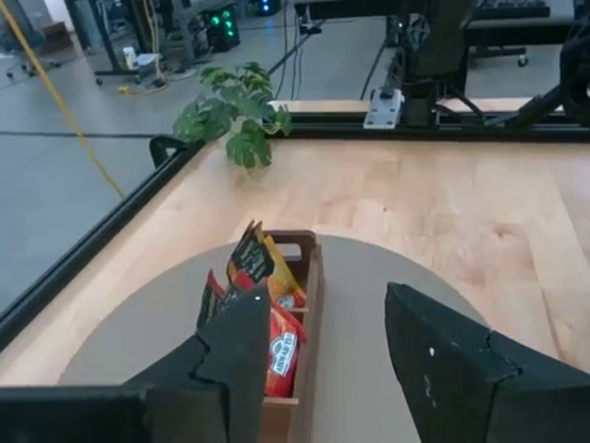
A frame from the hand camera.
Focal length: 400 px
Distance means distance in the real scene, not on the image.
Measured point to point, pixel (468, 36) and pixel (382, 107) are 42 centimeters apart.
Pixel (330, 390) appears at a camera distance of 31 centimeters.
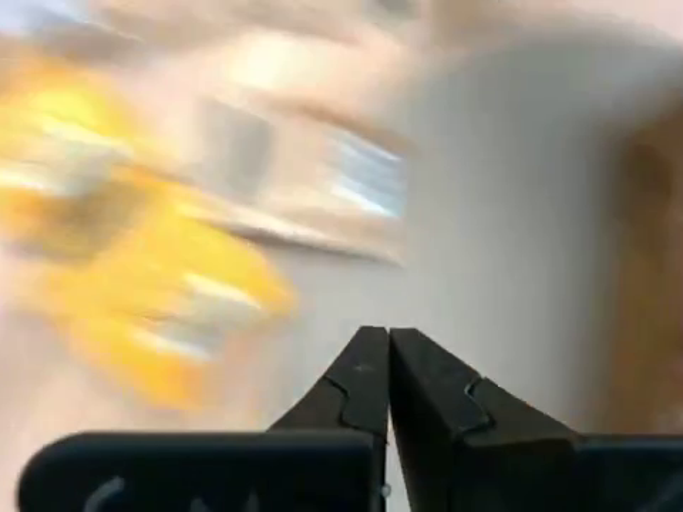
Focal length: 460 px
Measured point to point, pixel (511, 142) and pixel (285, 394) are 16 centimeters apart.
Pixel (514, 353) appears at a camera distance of 20 centimeters.
